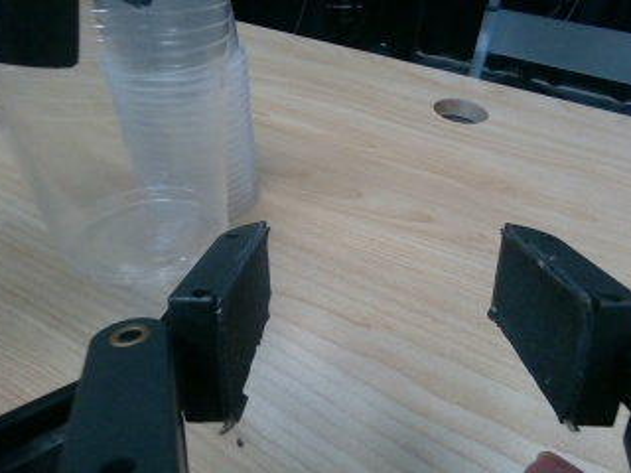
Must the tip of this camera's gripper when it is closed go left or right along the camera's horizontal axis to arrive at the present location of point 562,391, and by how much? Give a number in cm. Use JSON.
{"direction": "right", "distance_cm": 2.8}

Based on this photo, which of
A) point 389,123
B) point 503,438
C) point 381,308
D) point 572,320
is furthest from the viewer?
point 389,123

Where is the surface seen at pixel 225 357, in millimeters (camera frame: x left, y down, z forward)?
(15, 20, 72)

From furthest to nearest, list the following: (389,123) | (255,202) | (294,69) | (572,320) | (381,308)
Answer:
(294,69) > (389,123) > (255,202) > (381,308) > (572,320)

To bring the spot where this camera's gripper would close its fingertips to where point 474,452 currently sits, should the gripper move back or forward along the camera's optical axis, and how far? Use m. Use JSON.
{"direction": "forward", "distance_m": 0.053}

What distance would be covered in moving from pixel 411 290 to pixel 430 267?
0.89 inches

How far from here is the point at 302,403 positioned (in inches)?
7.07

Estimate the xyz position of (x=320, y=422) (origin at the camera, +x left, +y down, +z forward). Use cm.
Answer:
(-0.2, 7.6, 17.4)

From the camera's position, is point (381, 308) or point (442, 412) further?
point (381, 308)

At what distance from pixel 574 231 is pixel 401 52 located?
5.528 ft

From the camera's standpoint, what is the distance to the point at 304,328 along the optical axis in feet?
0.680

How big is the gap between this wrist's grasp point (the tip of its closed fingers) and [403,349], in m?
0.103

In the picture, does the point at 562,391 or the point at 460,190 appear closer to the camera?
the point at 562,391

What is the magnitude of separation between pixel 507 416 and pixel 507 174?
193 mm

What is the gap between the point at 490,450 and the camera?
0.543ft

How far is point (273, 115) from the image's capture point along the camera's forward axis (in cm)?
36.6

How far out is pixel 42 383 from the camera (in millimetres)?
185

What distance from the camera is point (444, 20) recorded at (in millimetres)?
1977

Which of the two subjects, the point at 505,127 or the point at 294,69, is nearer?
the point at 505,127

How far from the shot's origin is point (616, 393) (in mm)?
68

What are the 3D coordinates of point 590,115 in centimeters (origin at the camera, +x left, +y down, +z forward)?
(-26.1, -11.5, 38.9)

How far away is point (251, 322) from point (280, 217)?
182 mm

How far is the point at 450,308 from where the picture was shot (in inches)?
8.55

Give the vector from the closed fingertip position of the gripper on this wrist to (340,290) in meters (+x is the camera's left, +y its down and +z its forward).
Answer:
(0.002, 0.022, 0.113)

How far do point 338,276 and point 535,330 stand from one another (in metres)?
0.153

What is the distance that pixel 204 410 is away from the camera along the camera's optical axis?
0.073m

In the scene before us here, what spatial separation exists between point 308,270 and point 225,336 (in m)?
0.163
